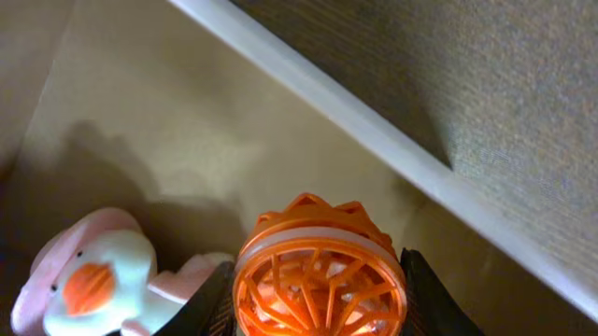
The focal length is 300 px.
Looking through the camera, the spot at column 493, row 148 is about 14.0 cm away.
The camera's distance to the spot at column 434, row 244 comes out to 15.8 cm.
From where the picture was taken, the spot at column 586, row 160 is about 13.9 cm away.
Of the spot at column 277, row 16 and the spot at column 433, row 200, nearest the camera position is the spot at column 277, row 16.
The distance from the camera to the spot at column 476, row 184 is 14.7 cm.
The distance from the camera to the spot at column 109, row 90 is 14.2 cm.
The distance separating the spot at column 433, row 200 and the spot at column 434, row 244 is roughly 2.6 cm.
